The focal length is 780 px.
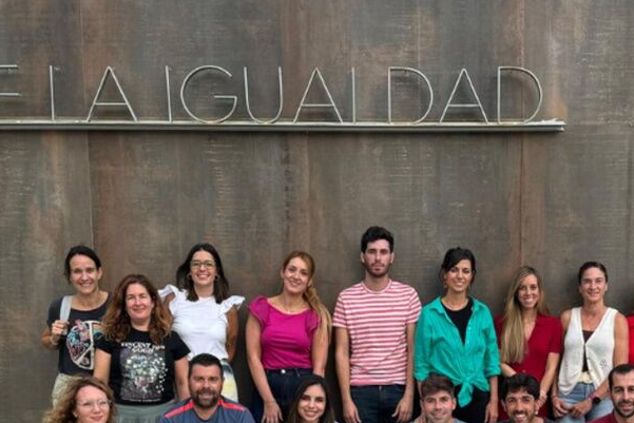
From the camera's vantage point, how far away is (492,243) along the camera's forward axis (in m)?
5.31

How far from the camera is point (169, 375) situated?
485 centimetres

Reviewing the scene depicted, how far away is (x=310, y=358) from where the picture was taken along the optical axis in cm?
501

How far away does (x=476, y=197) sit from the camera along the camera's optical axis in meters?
5.32

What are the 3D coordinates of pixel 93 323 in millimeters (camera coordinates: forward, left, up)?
(5029, 1380, -701)

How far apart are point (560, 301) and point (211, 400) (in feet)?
8.03

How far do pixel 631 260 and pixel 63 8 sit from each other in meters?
4.21

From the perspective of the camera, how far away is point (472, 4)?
209 inches

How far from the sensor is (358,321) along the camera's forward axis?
4.98 metres

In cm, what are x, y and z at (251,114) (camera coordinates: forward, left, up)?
(544, 43, 65)

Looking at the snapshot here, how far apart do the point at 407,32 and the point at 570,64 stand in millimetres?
1131

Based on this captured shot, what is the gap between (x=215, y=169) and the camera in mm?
5482

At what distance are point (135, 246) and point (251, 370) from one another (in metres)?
1.24

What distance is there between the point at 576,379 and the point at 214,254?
2436 millimetres

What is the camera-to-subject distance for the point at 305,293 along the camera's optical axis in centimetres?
509

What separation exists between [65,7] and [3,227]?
60.6 inches

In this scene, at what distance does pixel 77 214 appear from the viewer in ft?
18.2

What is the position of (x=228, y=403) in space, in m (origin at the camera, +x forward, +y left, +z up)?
(4.71, 0.52, -1.15)
